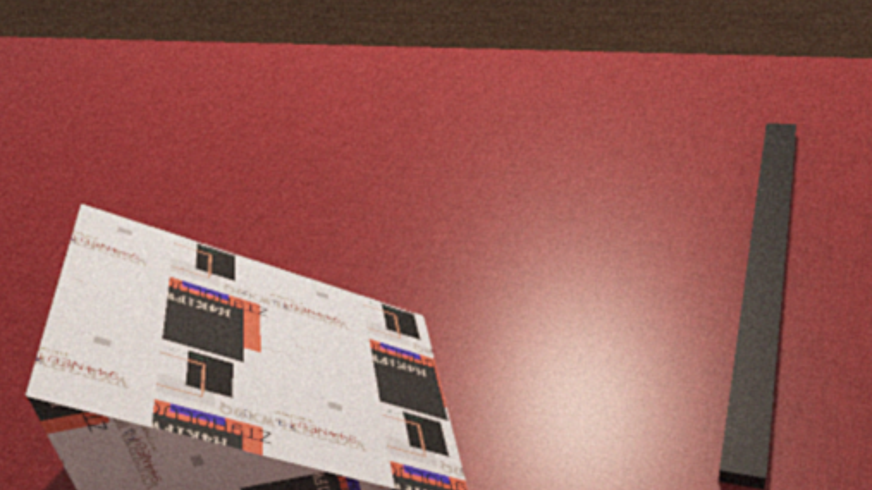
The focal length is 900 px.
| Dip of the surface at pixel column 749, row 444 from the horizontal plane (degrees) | 0 |
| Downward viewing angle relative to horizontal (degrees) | 34 |
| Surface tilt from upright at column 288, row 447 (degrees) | 55 |
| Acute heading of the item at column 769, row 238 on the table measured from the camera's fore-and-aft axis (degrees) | 23 |
